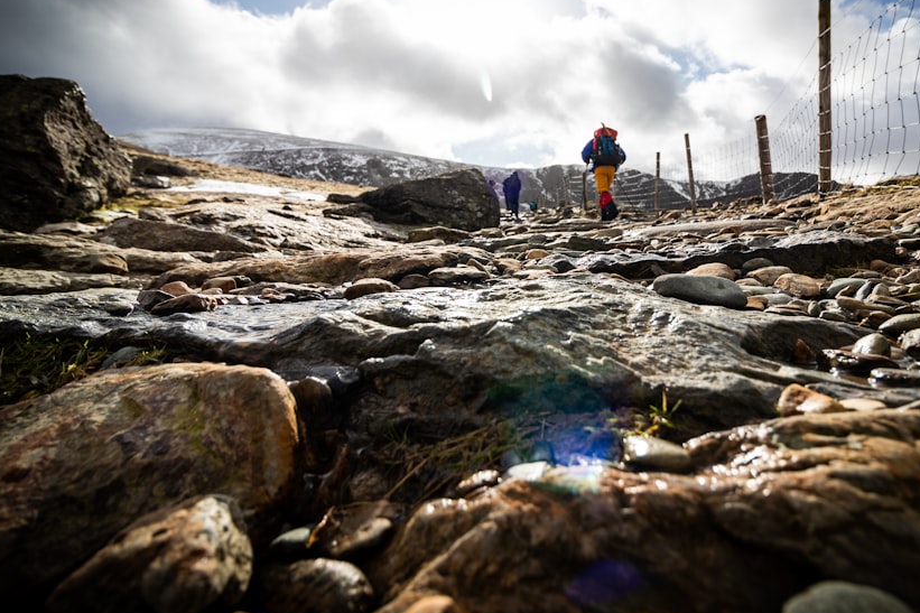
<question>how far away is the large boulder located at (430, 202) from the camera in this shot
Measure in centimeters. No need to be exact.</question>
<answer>438</answer>
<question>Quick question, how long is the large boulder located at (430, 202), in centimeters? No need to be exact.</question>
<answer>150</answer>
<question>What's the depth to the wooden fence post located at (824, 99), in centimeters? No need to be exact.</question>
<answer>348</answer>
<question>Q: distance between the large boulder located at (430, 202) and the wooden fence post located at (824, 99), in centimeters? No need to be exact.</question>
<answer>310</answer>
